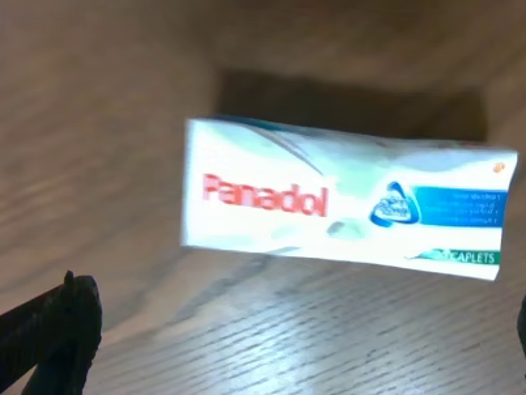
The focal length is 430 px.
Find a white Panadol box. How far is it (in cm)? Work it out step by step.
Pixel: (308, 192)
Endpoints: (186, 178), (503, 214)
Span in the image = √((503 - 186)² + (214 - 178)²) = 319 px
Actual span ≈ 11.8 cm
Distance from the camera = focal length × actual span / span in the image = 430 × 11.8 / 319 = 15.9 cm
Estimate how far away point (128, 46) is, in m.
0.183
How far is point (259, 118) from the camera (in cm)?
18.4
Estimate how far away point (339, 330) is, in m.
0.195
